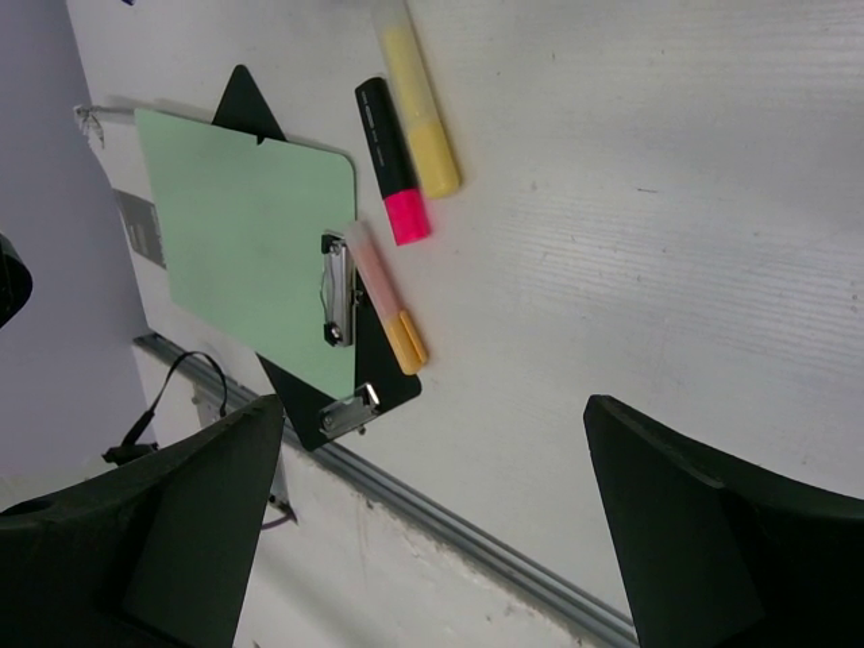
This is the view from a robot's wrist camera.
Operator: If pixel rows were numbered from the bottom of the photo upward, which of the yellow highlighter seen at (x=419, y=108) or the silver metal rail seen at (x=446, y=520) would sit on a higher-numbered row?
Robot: The yellow highlighter.
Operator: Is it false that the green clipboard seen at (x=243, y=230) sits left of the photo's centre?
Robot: No.
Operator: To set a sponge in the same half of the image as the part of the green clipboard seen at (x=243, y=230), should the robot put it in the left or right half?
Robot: Left.
